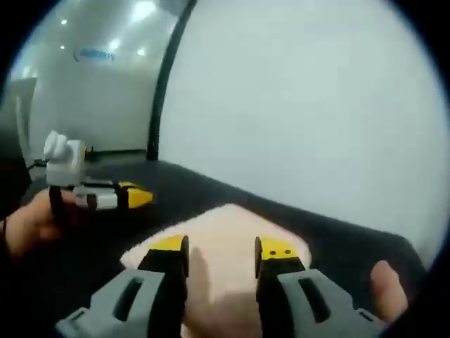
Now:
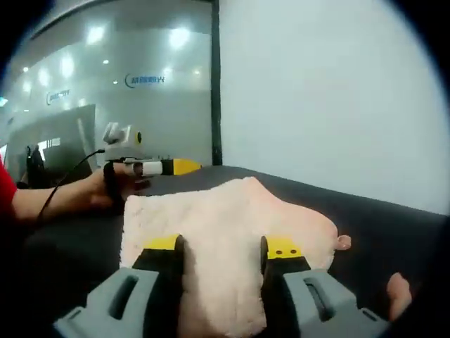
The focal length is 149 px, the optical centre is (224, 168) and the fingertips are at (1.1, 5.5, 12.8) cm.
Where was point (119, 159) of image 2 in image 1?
[67, 186]
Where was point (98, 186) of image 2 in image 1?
[45, 217]
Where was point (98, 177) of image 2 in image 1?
[44, 206]
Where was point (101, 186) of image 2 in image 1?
[48, 217]
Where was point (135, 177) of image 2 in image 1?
[88, 209]
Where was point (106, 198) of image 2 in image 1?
[54, 229]
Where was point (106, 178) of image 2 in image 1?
[53, 209]
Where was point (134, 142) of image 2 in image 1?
[81, 162]
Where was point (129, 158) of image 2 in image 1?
[79, 186]
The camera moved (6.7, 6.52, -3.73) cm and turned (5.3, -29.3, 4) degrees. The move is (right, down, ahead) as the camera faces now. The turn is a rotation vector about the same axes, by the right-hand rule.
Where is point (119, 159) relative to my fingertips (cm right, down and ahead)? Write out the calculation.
In image 1: (67, 186)
Lens distortion: too large to triangulate
Depth ≈ 21.9 cm
Right of the camera ≈ -18.9 cm
Down from the camera ≈ -1.6 cm
From the fingertips = (right, down, depth) - fingertips = (-18.9, -1.6, 21.9) - (1.1, 5.5, 12.8) = (-20.0, -7.1, 9.1) cm
If I closed now, would that point be between the fingertips? no
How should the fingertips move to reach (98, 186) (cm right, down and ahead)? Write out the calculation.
In image 1: (45, 217)
Lens distortion: too large to triangulate
Depth ≈ 20.9 cm
Right of the camera ≈ -24.1 cm
Down from the camera ≈ 3.4 cm
From the fingertips = (right, down, depth) - fingertips = (-24.1, 3.4, 20.9) - (1.1, 5.5, 12.8) = (-25.2, -2.1, 8.1) cm
If I closed now, would that point be between the fingertips? no
